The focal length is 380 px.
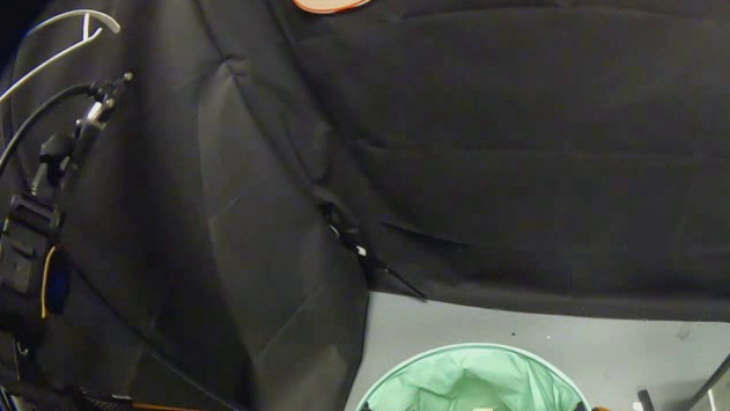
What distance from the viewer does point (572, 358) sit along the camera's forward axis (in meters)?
1.003

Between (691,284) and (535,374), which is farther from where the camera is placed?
(691,284)

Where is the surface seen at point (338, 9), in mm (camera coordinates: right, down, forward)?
(-109, -510, 757)

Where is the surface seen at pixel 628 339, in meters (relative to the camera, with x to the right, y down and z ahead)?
(0.894, 0.534, 0.965)

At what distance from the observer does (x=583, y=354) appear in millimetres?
993

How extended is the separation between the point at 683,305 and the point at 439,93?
114.7 centimetres

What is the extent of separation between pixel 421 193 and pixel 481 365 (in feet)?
1.873

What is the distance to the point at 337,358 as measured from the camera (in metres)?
1.246

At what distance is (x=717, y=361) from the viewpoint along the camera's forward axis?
70.7 centimetres

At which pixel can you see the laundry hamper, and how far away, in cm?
(407, 393), 67.3 cm

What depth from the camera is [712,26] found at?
0.415 meters

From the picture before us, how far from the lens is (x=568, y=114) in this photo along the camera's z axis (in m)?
0.717

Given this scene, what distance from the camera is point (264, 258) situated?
40.50 inches

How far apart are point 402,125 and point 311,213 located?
0.434 metres

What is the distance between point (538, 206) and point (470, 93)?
400 millimetres

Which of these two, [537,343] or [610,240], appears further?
[537,343]

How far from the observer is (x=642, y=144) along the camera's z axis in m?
0.664

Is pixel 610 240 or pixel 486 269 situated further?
pixel 486 269
